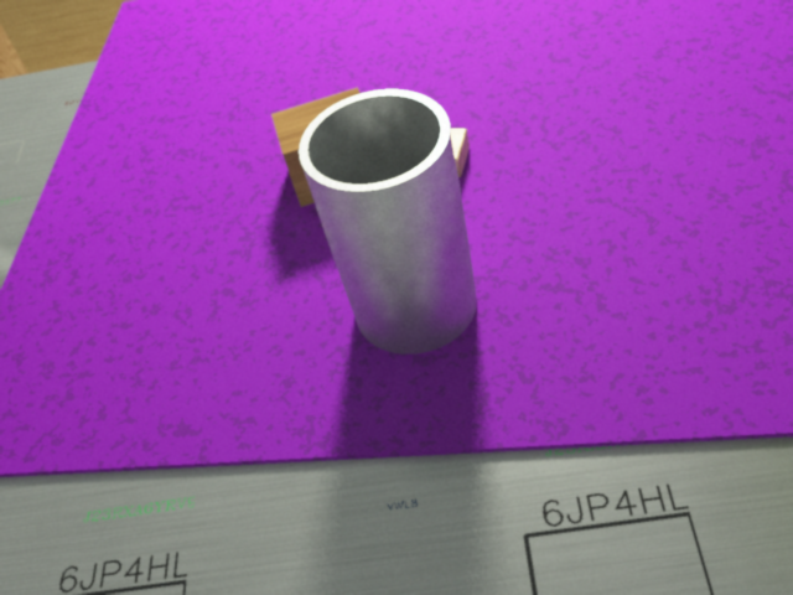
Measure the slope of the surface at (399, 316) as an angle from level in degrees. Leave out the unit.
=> 89
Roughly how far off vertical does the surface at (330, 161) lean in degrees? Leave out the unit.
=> 0
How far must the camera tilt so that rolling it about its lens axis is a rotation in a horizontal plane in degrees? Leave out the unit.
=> 42
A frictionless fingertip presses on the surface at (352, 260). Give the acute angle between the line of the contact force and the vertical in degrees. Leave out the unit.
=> 89
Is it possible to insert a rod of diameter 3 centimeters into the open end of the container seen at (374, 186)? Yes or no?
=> yes
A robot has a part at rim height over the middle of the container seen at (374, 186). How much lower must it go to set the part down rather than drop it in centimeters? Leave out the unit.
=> 8
